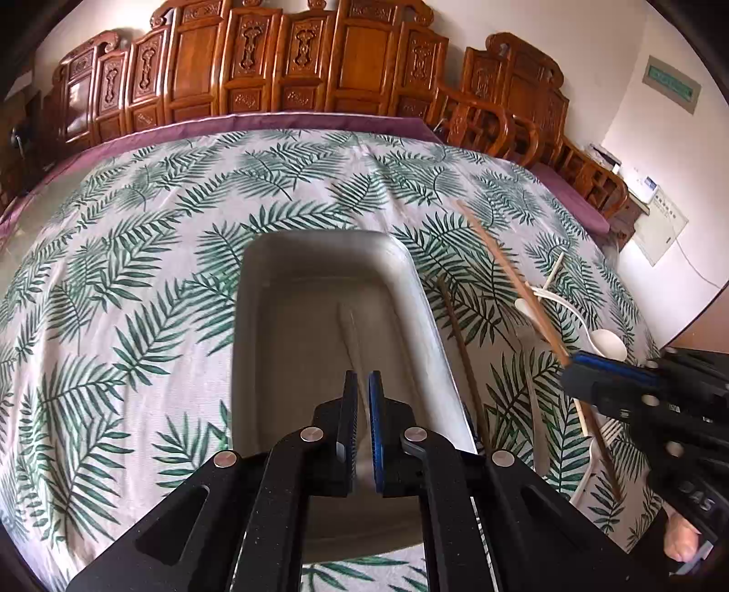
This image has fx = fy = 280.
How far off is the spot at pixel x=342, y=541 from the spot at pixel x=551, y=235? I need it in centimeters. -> 51.8 cm.
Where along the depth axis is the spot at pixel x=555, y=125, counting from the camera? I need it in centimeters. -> 102.2 cm.
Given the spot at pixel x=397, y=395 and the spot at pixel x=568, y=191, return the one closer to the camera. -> The spot at pixel x=397, y=395.
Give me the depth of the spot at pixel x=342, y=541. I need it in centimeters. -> 12.9 cm.
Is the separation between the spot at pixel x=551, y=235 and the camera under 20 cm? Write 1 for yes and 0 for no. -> 0
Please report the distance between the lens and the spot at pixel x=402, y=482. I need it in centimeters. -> 6.6 cm.
